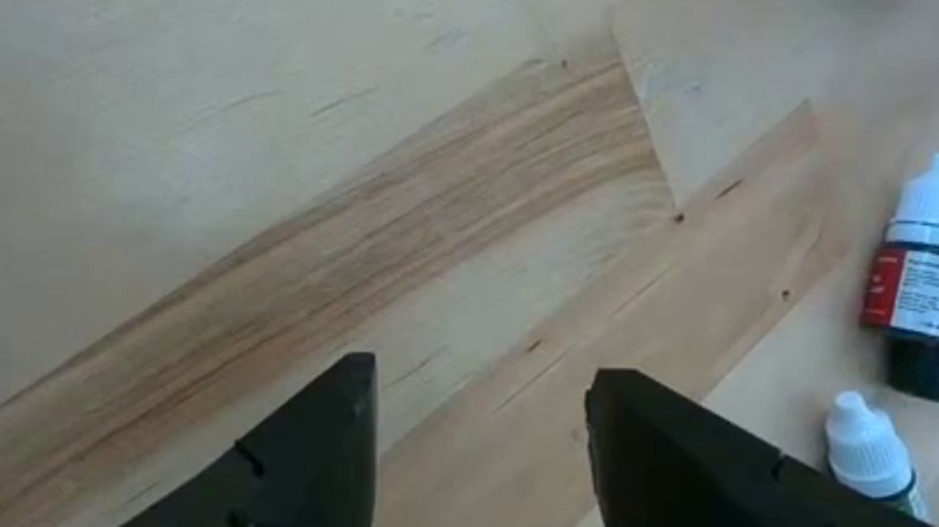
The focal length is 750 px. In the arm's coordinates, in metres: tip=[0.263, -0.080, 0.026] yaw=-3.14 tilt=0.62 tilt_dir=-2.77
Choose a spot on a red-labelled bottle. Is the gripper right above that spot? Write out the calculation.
Red-labelled bottle: pixel (914, 277)
Spot straight below the gripper: (409, 357)
Error right in the image ≈ 0.131 m
Error up in the image ≈ 0.005 m
Image right, in the arm's axes = (cos(yaw), sin(yaw)) = (cos(-3.14), sin(-3.14)) = (-1.000, -0.002)
Image up, in the arm's axes = (-sin(yaw), cos(yaw)) = (0.002, -1.000)
Move = error right × image right + error up × image up = 0.131 × (-1.000, -0.002) + 0.005 × (0.002, -1.000) = (-0.131, -0.005) m
Goal = tip + move = (0.263, -0.080) + (-0.131, -0.005) = (0.132, -0.085) m
Distance to move = √((-0.131)² + (-0.005)²) = 0.131 m
Lined up (within 0.02 m)? 0.131 ≥ 0.02, so no
